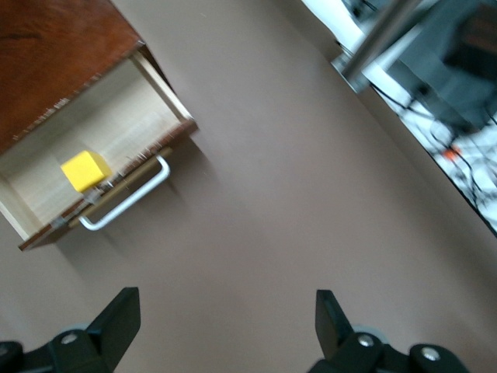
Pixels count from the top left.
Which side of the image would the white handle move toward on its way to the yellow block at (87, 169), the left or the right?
left
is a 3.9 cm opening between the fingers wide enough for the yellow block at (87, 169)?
nope
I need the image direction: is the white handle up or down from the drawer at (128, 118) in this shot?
down
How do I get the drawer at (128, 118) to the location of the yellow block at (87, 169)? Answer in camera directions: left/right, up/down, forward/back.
4.2 cm to the left, 9.1 cm down, 5.5 cm back
